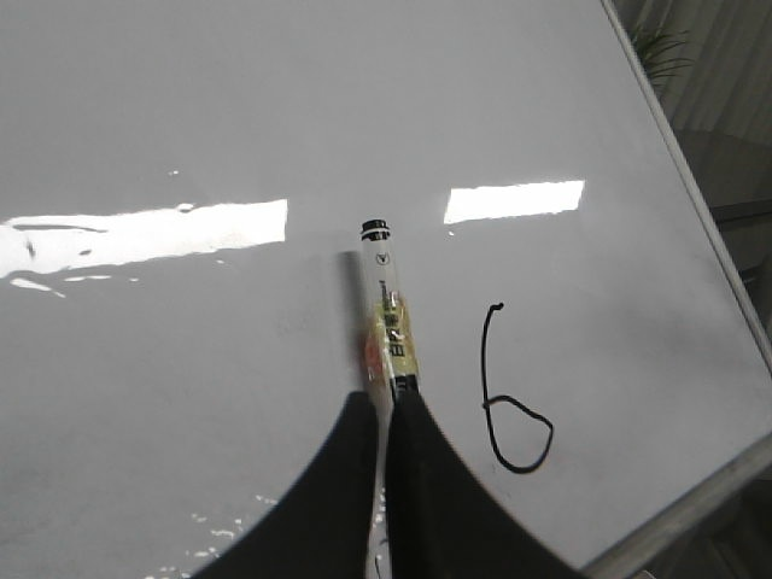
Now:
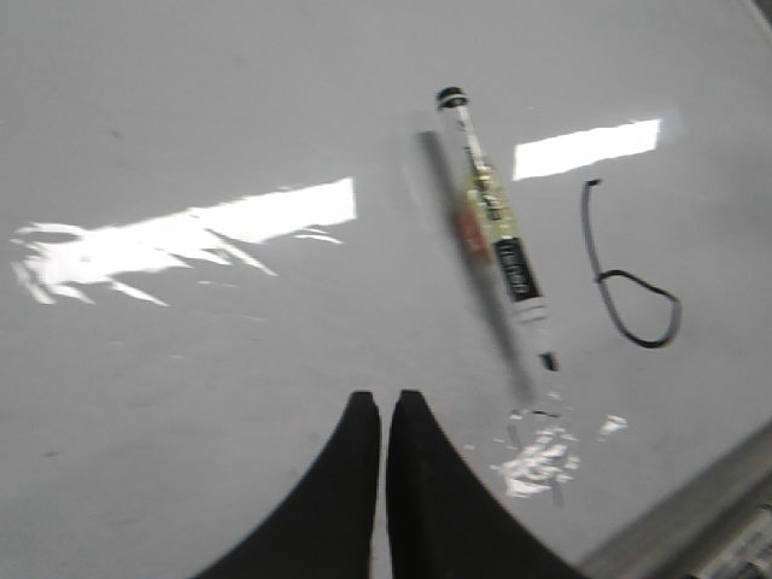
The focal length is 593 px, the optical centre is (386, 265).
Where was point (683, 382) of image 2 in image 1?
[546, 509]
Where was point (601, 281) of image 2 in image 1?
[487, 407]
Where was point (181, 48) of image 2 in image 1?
[109, 157]
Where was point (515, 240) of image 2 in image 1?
[412, 377]
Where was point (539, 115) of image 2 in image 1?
[455, 238]
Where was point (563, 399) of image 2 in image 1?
hidden
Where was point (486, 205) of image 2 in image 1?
[391, 340]
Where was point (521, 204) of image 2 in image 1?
[425, 327]
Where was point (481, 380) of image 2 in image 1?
hidden
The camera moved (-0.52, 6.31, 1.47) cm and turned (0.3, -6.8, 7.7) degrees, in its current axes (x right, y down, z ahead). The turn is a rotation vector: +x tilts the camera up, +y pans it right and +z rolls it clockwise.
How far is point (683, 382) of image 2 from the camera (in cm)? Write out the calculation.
Same point in image 1: (546, 509)
Lens distortion: small
Without the rotation = (546, 509) rotated by (-0.3, 6.8, -7.7) degrees = (658, 494)
Disparity in y = 494 − 382 = 112 px
Pixels from centre = 494 − 265 = 229 px
Depth = (focal length × move down − pixels from centre × move ahead) / disparity = (593 × 6.31 − 229 × 1.47) / 112 = (3741.83 − 336.63) / 112 = 3405.2 / 112 = 30.4 cm
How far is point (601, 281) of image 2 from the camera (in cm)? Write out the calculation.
Same point in image 1: (487, 407)
Lens distortion: small
Without the rotation = (487, 407) rotated by (-0.3, 6.8, -7.7) degrees = (580, 394)
Disparity in y = 394 − 281 = 113 px
Pixels from centre = 394 − 265 = 129 px
Depth = (focal length × move down − pixels from centre × move ahead) / disparity = (593 × 6.31 − 129 × 1.47) / 113 = (3741.83 − 189.63) / 113 = 3552.2 / 113 = 31.4 cm
